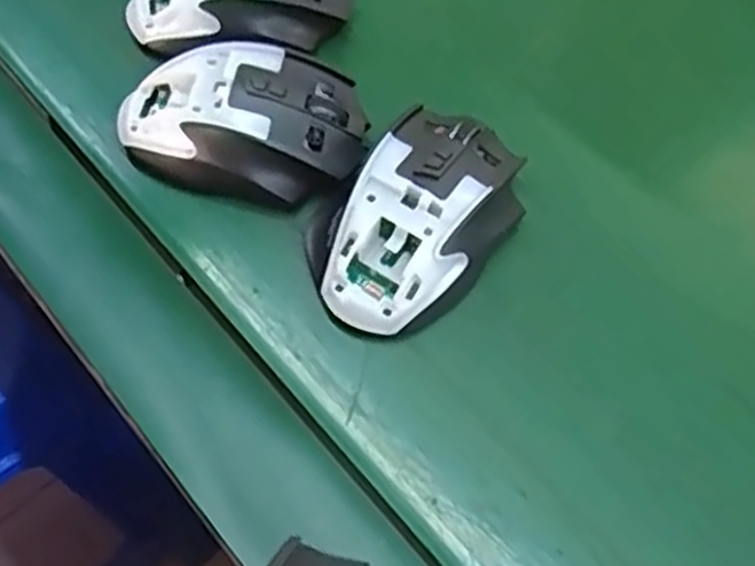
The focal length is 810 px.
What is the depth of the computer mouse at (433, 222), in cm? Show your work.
Opposite edges: (487, 127), (341, 325)
Physical size: about 10.8 cm
Size in the image = sqrt((487 - 341)^2 + (325 - 127)^2) = 246 px
Depth = focal length * physical size / size in the image = 810 * 10.8 / 246 = 35.6 cm
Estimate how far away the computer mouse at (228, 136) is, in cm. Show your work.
Opposite edges: (126, 97), (367, 148)
Physical size: about 11.6 cm
Size in the image = sqrt((367 - 126)^2 + (148 - 97)^2) = 246 px
Depth = focal length * physical size / size in the image = 810 * 11.6 / 246 = 38.2 cm
